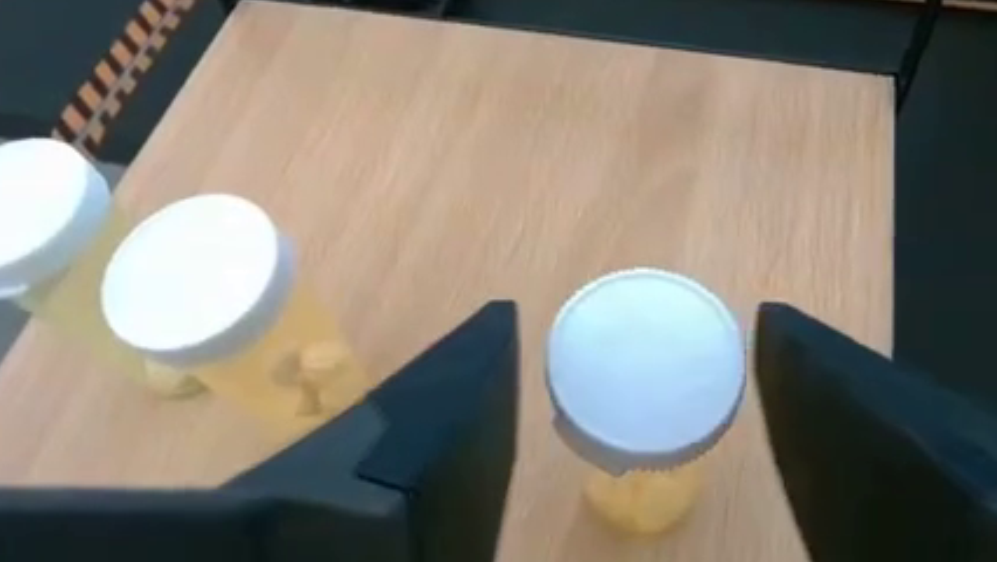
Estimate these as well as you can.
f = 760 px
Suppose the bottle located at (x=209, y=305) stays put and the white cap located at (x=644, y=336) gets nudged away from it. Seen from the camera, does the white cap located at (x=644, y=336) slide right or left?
right
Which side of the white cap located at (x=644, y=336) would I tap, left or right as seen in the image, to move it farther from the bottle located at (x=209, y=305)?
left
